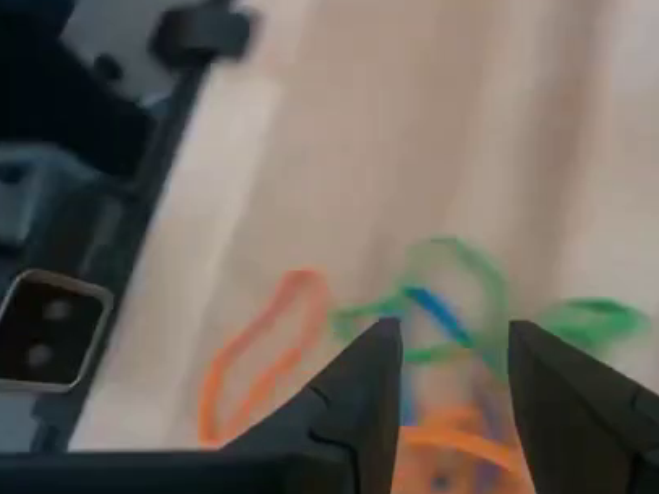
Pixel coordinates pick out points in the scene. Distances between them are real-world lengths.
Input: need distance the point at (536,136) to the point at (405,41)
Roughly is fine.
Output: 0.08 meters.
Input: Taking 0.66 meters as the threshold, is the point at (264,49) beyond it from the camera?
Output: No.
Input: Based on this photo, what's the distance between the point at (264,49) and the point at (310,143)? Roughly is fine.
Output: 0.06 meters.
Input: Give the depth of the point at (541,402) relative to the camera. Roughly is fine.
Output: 0.08 meters.
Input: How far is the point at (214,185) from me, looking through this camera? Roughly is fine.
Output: 0.25 meters.
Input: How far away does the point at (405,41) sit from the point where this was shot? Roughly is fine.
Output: 0.24 meters.
